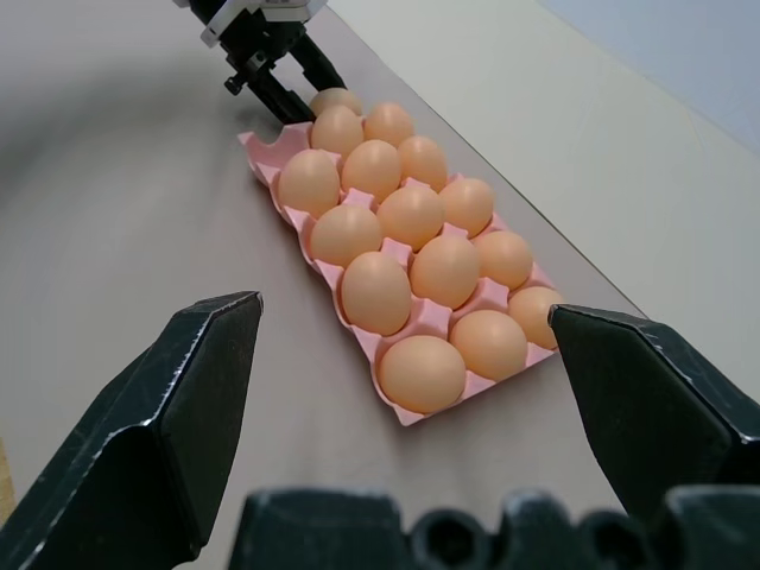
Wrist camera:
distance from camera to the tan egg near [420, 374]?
It's 228 millimeters away.

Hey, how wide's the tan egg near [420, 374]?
That'd be about 43 millimeters.

